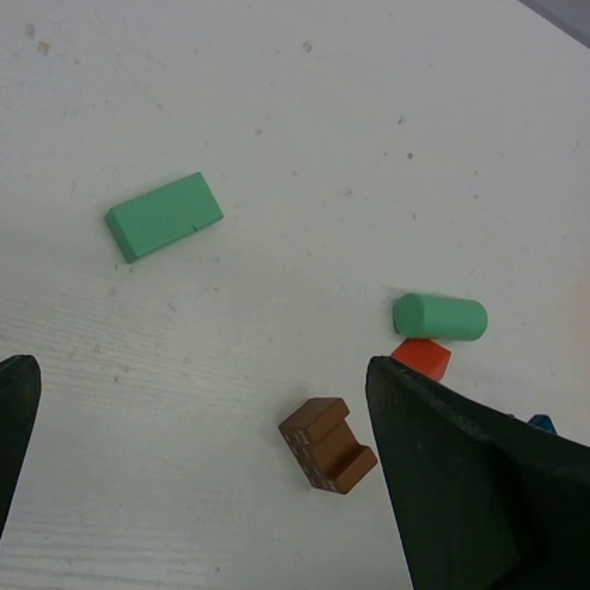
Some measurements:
Query: Which side of the jaws is the brown notched wooden block near 330,455 on in the picture, left or right?
Result: right
Query: In this wrist camera shot, should the green block near 145,223 be moved to the right or to the left to line up with the gripper?
Result: right
Query: On screen, must the brown notched wooden block near 330,455 move down or up to reach the green block near 145,223?
Result: up
Query: Is 4.3 cm forward too far, in the sense that the gripper's fingertips would go past the brown notched wooden block near 330,455? (Y/N)
Result: N.
